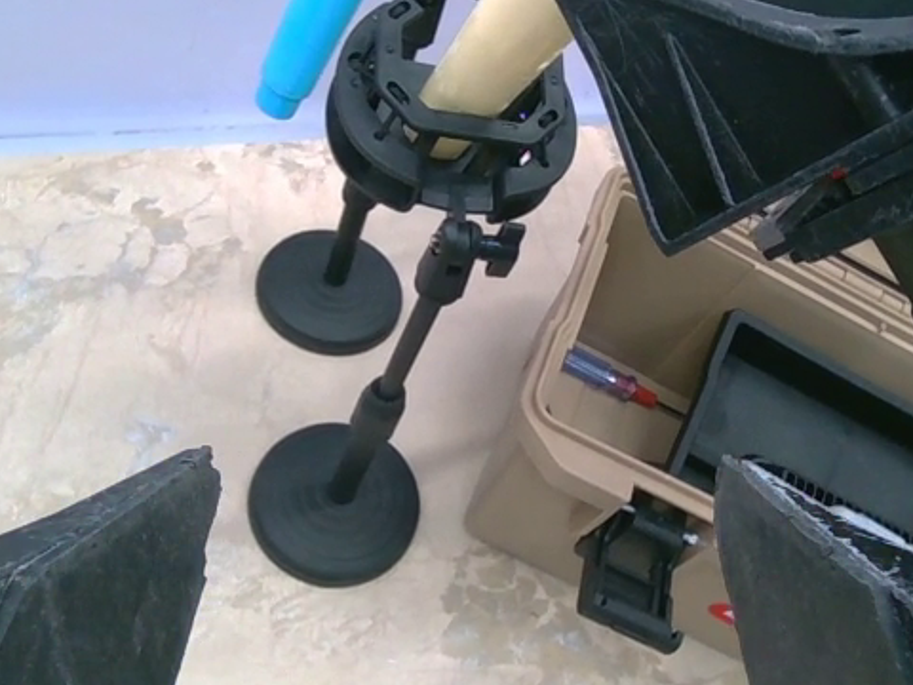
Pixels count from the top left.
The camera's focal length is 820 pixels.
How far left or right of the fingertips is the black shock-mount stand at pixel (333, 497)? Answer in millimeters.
left by 104
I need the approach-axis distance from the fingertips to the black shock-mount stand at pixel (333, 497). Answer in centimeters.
18.9
